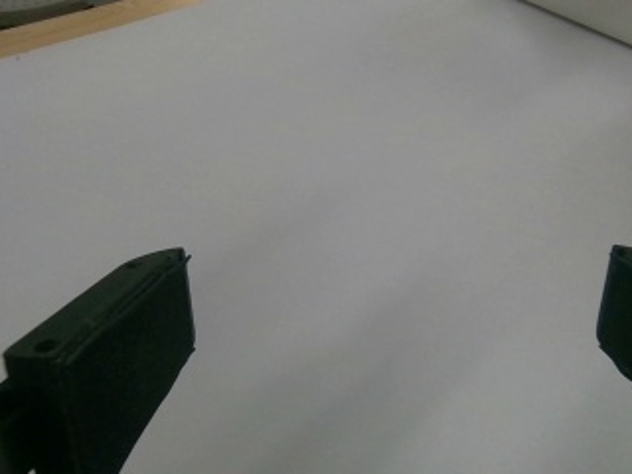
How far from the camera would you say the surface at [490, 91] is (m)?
0.29

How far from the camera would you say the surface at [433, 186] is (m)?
0.24

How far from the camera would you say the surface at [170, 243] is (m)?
0.22

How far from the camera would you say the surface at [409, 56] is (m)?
0.32

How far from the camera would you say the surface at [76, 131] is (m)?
0.28

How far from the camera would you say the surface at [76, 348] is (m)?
0.06

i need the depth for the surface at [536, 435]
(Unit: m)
0.15

